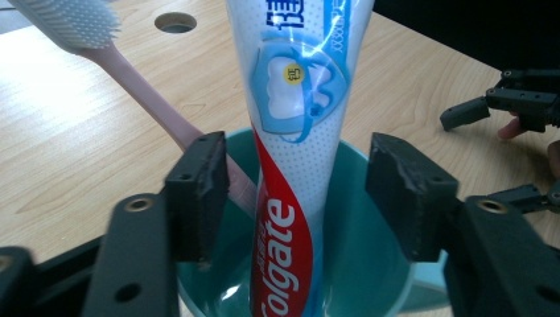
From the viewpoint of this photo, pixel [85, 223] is 0.19 metres away.
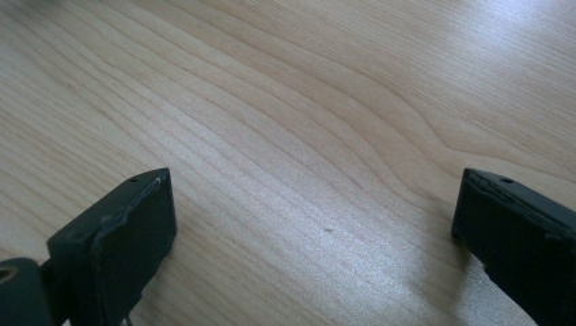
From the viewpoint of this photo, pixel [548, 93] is 0.12 metres away.
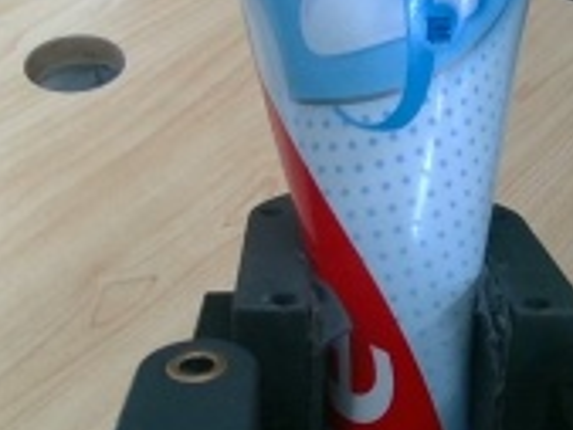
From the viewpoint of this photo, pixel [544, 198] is 0.33 metres away.
